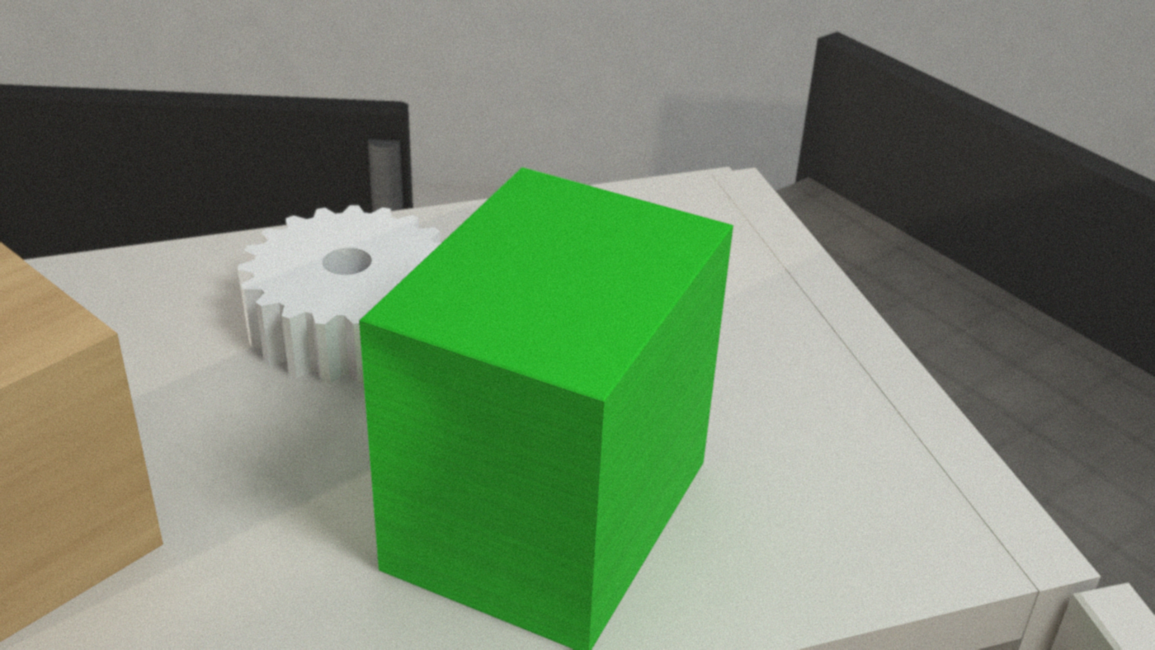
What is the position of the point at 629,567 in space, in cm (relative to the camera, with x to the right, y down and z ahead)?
(1.1, 5.1, 27.4)

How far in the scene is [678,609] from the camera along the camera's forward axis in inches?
10.86

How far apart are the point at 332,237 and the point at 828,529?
15.2 centimetres

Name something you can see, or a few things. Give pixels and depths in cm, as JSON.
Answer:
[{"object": "block", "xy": [543, 400], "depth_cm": 23.1}]

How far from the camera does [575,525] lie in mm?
245

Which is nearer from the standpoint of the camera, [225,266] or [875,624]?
[875,624]

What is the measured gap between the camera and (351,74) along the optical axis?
8.372 ft

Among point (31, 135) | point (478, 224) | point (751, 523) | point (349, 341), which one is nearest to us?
point (478, 224)

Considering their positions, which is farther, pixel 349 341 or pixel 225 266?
pixel 225 266

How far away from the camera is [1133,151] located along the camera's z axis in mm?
2611

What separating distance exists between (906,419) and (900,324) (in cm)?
49.4

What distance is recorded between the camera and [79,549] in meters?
0.268

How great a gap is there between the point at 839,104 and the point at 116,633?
28.56 inches

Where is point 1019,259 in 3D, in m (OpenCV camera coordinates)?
(0.279, -0.041, 0.824)

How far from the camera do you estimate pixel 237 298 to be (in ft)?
1.181

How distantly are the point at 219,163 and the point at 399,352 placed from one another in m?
0.979

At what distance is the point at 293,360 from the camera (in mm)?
330

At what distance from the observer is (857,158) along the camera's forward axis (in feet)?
2.970
